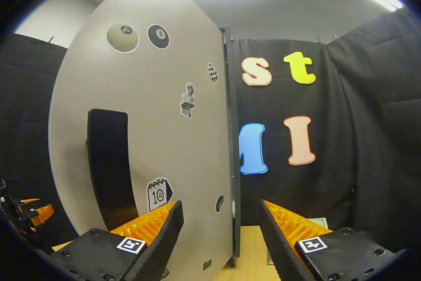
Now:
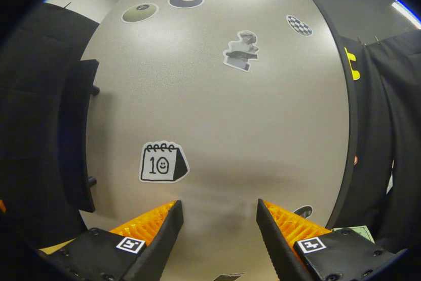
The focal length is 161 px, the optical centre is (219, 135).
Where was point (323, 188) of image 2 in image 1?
[222, 187]
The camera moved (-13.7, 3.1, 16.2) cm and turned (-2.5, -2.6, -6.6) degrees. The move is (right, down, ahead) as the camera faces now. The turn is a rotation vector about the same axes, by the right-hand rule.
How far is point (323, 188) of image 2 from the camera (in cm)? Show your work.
Same point in image 1: (222, 187)
Lens distortion: too large to triangulate
Estimated depth ~ 18.0 cm
